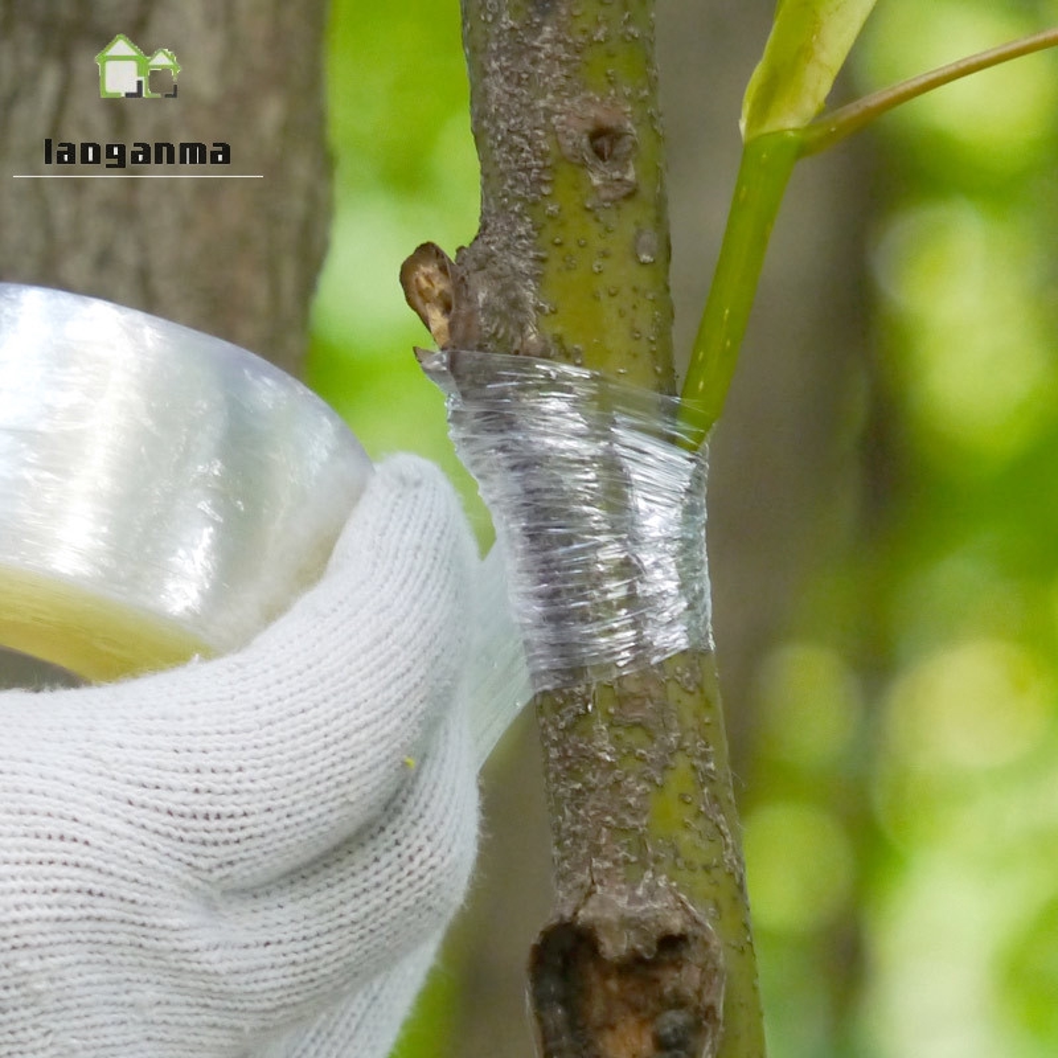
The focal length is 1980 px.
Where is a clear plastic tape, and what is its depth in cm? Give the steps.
Pixel: (583, 512)
Opposite edges: (509, 356), (655, 663)
Size in the image = sqrt((655 - 509)^2 + (663 - 356)^2) = 340 px
Real size: about 5.5 cm
Distance = focal length * real size / size in the image = 1980 * 5.5 / 340 = 32.0 cm
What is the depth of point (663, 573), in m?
0.323
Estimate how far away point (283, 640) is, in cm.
31.2
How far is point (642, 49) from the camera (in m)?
0.324
